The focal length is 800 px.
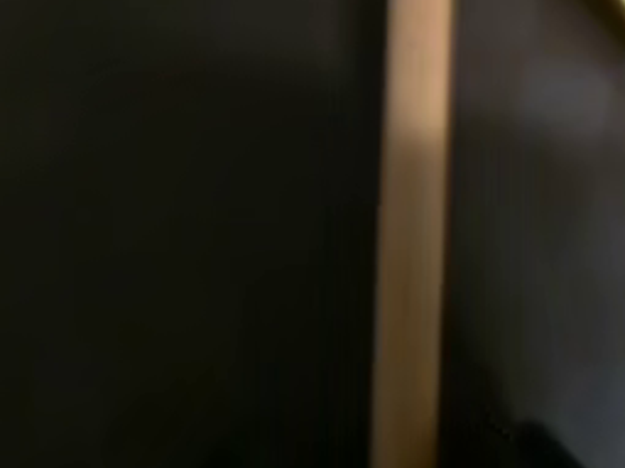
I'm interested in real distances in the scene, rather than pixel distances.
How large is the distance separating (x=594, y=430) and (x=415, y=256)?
0.104 feet

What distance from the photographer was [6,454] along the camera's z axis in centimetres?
10.3

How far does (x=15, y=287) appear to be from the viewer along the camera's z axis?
104 millimetres

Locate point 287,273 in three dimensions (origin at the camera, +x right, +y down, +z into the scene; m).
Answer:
(-0.003, 0.005, 0.102)

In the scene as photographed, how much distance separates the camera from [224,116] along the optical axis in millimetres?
103

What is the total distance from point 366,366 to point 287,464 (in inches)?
0.60

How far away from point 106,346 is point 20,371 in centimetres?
1.1

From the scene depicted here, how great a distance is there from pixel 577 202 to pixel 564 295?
1.2 centimetres

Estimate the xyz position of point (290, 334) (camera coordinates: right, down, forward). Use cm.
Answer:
(-0.2, 1.2, 10.1)

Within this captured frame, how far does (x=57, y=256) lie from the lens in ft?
0.341

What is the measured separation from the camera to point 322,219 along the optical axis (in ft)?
0.333

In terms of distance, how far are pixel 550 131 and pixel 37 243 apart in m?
0.066

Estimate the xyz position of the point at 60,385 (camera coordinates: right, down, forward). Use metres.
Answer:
(-0.031, 0.019, 0.103)

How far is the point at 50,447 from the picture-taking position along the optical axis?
0.337ft

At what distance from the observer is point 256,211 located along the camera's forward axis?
0.102 meters

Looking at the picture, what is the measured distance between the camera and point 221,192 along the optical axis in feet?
0.337

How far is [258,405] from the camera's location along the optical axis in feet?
0.332

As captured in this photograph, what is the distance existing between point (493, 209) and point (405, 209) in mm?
12
